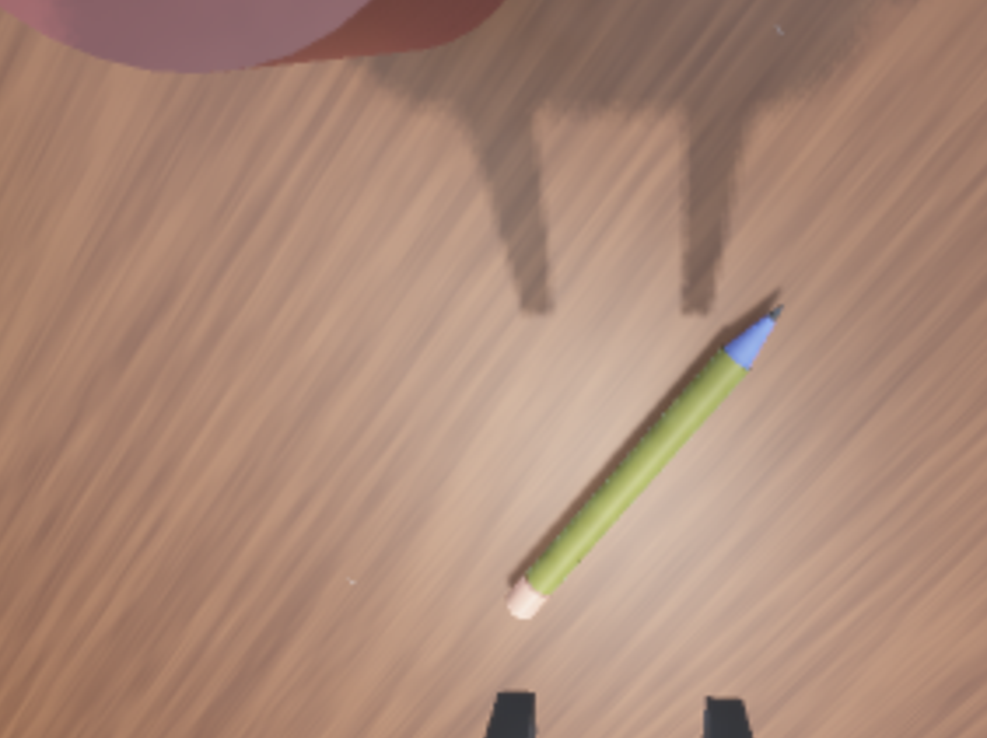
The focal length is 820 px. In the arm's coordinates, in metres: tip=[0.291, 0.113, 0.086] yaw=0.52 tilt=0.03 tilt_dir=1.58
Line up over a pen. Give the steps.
Pen: pixel (638, 466)
Where the gripper would land: (619, 494)
Error right in the image ≈ 0.004 m
Error up in the image ≈ 0.007 m
Image right, in the arm's axes = (cos(yaw), sin(yaw)) = (cos(0.52), sin(0.52)) = (0.868, 0.497)
Image up, in the arm's axes = (-sin(yaw), cos(yaw)) = (-0.497, 0.868)
Move = error right × image right + error up × image up = 0.004 × (0.868, 0.497) + 0.007 × (-0.497, 0.868) = (0.000, 0.008) m
New position = tip + move = (0.291, 0.113) + (0.000, 0.008) = (0.291, 0.121) m
Distance to move = √(0.000² + 0.008²) = 0.008 m
Lined up already (within 0.02 m)? 0.008 < 0.02, so yes
